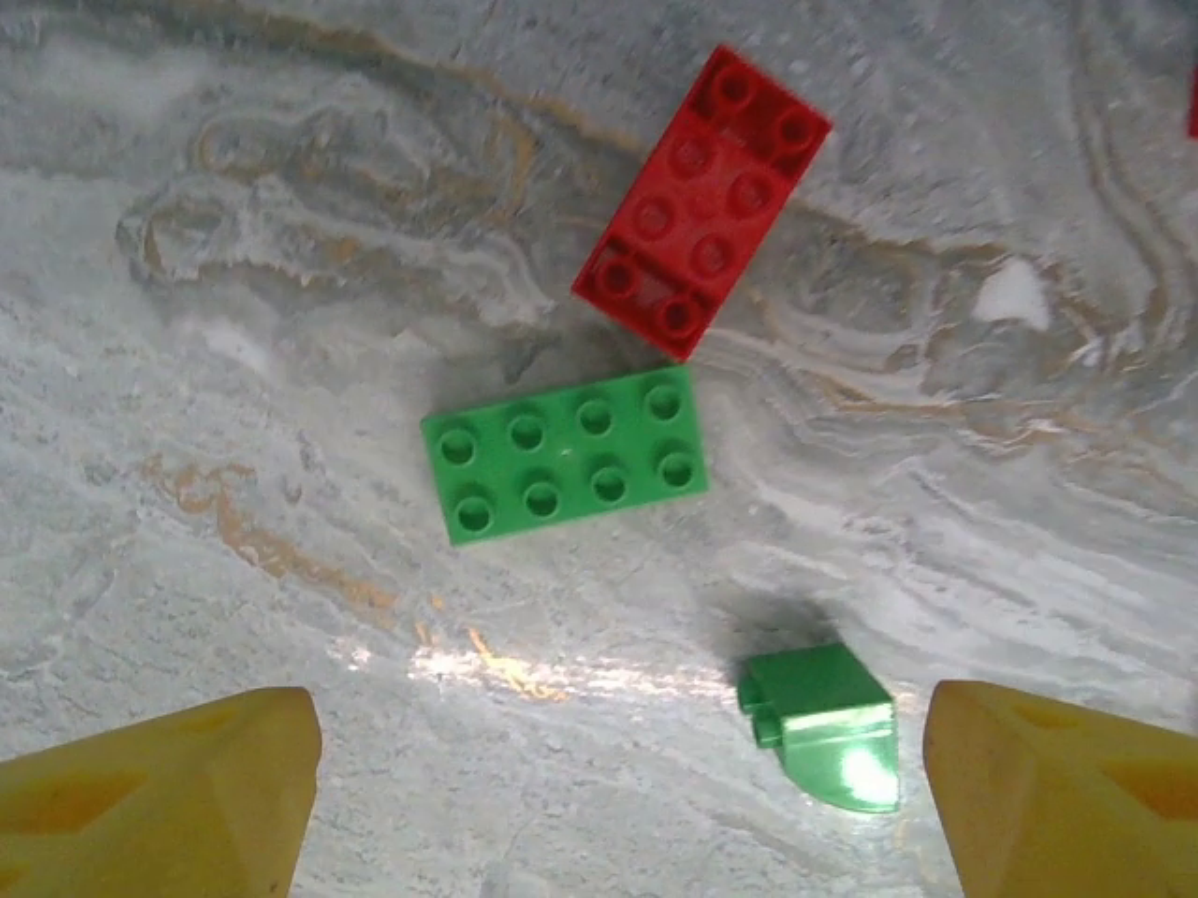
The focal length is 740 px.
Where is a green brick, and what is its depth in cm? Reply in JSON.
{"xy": [558, 457], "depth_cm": 17.3}
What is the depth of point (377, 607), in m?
0.196
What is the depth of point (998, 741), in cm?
7.6
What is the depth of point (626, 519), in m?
0.197
